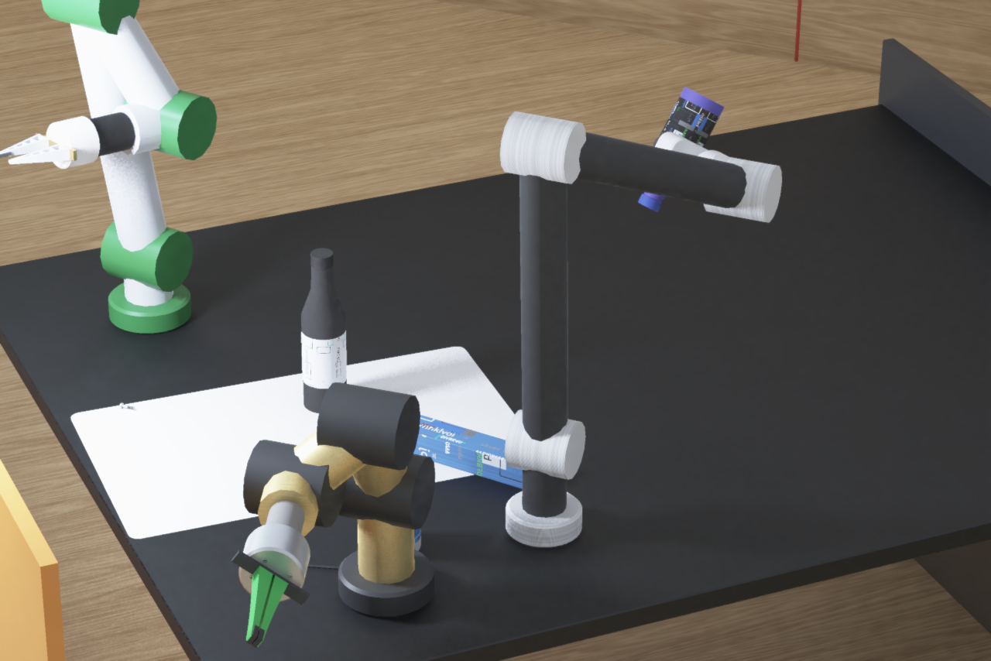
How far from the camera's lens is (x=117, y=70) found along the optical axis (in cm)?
397.4

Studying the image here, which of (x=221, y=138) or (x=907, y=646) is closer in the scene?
(x=907, y=646)

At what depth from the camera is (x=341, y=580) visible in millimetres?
3618

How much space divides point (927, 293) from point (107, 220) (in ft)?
7.936

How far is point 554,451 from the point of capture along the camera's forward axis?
3.679 meters

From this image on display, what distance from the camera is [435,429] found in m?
3.925

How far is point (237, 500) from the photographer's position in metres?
3.836

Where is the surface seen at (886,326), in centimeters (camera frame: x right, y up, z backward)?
(56.4, 0.6, -426.4)

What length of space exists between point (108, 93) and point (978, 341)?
1.280 metres

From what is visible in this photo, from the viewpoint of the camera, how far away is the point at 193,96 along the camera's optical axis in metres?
4.006

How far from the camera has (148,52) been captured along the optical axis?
3.979 m

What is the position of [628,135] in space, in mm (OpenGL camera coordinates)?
(299, 439, -6665)

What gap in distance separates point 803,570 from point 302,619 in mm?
633

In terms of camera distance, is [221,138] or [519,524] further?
[221,138]

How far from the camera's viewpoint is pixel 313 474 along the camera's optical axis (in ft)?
11.334

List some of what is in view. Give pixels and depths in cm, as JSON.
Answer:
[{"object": "box", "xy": [466, 450], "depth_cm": 388.6}]

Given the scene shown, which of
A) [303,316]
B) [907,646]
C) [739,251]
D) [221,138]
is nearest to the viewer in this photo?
[303,316]

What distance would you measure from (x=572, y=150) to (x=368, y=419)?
15.62 inches
